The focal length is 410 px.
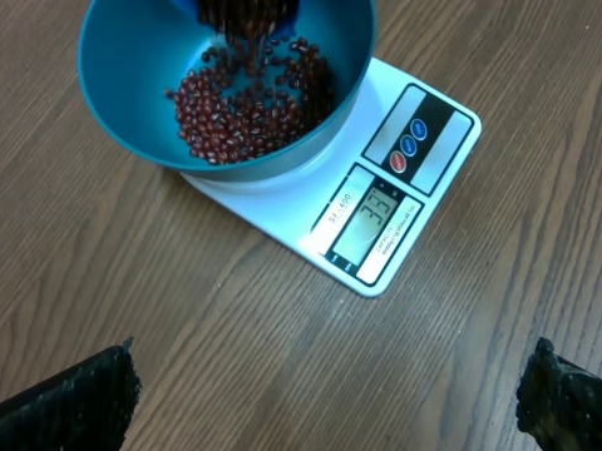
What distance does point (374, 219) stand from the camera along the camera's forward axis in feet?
0.891

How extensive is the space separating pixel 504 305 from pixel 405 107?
153 mm

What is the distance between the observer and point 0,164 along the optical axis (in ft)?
1.169

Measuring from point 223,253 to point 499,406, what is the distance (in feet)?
0.694

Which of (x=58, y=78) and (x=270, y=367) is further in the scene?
(x=58, y=78)

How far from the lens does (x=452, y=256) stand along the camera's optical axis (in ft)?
0.898

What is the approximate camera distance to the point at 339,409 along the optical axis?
0.261m

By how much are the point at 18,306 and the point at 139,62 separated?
0.662 feet

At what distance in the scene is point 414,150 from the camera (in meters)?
0.279

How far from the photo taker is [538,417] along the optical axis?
0.089 m

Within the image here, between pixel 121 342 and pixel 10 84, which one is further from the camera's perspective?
pixel 10 84

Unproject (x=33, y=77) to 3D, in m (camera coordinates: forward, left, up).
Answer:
(0.376, 0.234, 0.131)

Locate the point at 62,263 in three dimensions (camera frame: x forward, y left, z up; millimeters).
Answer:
(322, 179, -29)

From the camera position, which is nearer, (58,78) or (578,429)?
(578,429)

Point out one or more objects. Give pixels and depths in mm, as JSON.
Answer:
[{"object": "scale", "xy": [417, 177], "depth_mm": 275}, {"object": "bowl", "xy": [123, 88], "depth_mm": 261}]

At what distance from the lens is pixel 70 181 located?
1.117 ft

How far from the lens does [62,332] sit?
30.7cm

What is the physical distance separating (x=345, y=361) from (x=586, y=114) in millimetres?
252
